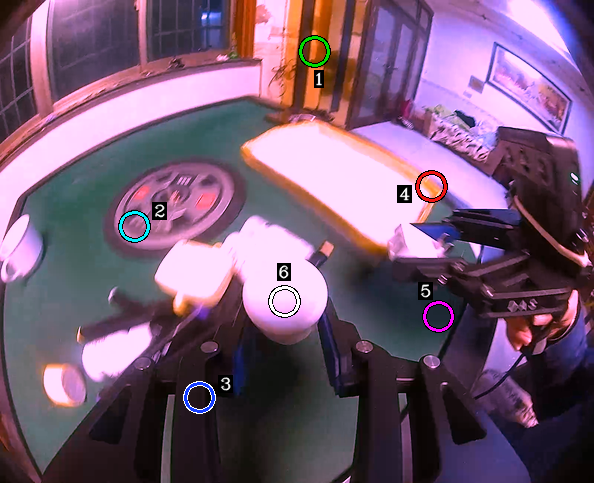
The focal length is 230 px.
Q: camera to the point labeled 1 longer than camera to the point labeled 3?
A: yes
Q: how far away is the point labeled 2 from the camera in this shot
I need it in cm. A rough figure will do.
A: approx. 28 centimetres
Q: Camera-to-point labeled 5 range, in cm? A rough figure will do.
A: approx. 22 centimetres
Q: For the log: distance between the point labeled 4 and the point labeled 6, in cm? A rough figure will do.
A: approx. 35 centimetres
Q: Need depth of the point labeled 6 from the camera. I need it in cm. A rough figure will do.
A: approx. 10 centimetres
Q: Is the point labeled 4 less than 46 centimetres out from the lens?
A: yes
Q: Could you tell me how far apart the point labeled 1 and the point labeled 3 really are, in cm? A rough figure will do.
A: approx. 178 centimetres
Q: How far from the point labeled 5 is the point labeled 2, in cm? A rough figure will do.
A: approx. 42 centimetres
